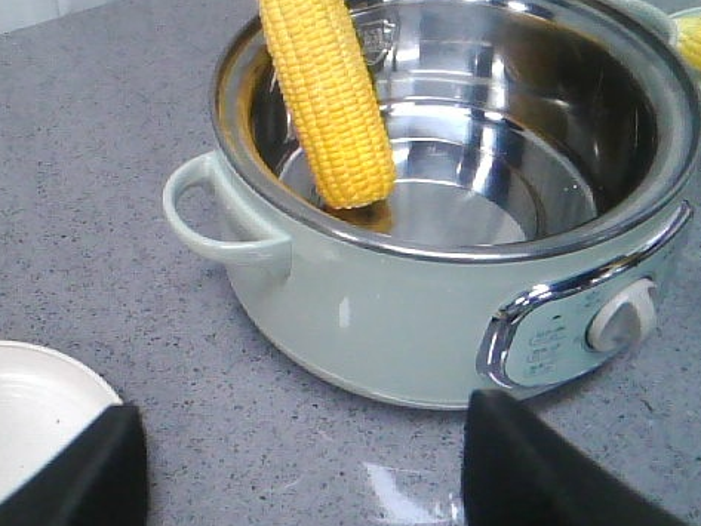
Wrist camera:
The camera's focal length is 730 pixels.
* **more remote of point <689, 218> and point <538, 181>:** Point <538, 181>
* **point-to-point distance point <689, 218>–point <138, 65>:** 43.4 cm
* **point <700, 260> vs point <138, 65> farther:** Point <138, 65>
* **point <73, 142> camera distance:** 52.4 cm
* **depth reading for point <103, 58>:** 59.1 cm
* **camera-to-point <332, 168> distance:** 40.0 cm
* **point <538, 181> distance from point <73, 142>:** 32.8 cm
